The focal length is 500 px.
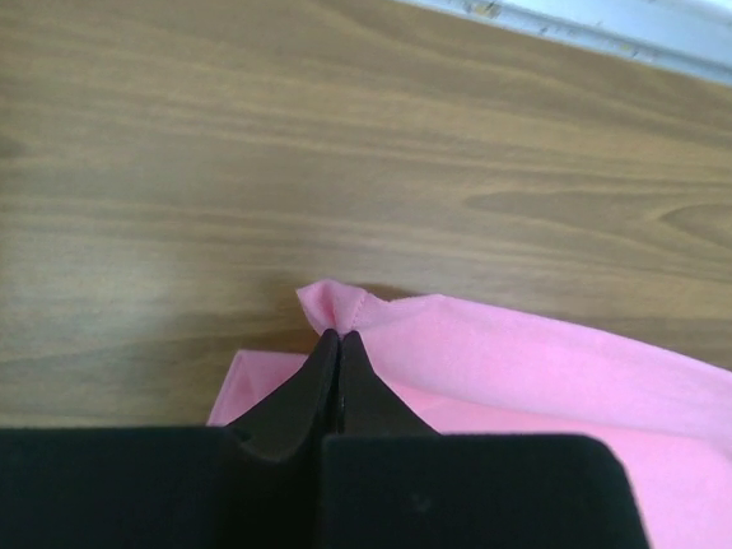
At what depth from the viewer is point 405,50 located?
7.37 inches

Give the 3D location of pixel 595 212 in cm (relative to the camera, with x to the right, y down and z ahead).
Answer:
(9.8, -2.7, 21.4)

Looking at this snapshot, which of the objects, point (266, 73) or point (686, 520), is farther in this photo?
point (686, 520)

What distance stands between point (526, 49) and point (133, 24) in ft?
0.482

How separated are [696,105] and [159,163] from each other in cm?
23.5

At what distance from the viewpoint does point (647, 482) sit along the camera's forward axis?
0.216 meters

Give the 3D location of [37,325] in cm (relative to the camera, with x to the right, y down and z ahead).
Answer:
(-10.2, 1.6, 15.2)

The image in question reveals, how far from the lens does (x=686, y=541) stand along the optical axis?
224mm

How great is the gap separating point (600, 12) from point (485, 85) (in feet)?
0.252

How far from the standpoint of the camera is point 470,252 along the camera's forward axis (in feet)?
0.643

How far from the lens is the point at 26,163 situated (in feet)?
0.495

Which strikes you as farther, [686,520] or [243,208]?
[686,520]

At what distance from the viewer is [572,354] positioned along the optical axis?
7.39 inches

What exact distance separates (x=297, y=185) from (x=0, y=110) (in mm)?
92

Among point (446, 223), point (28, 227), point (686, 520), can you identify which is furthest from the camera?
point (686, 520)

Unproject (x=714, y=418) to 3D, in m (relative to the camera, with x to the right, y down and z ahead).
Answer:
(0.157, 0.065, 0.222)

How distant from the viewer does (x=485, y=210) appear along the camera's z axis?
198 millimetres

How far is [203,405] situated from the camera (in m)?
0.167

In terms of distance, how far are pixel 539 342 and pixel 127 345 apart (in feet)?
0.469

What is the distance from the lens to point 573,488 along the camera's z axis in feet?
0.103

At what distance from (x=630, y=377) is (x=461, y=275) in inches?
3.15

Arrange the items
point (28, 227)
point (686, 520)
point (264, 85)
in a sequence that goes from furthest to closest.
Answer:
point (686, 520), point (264, 85), point (28, 227)
